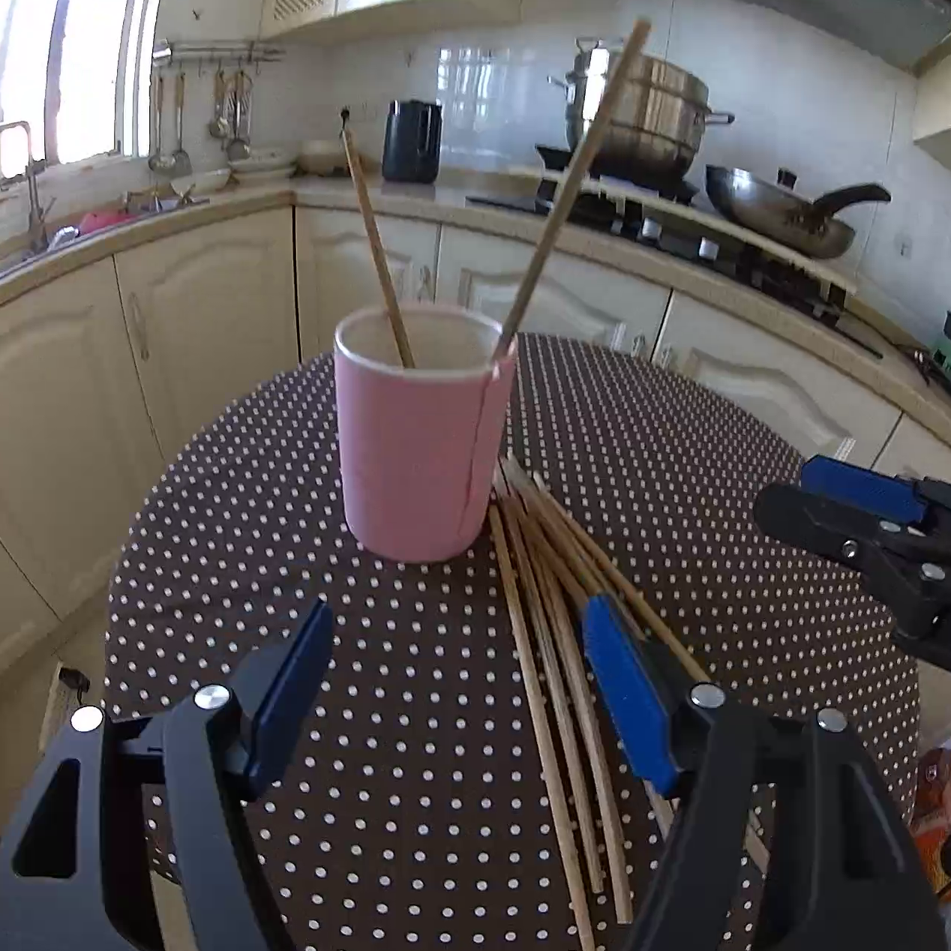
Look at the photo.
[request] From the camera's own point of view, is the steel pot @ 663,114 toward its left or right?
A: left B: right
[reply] B
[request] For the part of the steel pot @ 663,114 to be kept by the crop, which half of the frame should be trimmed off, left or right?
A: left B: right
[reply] A
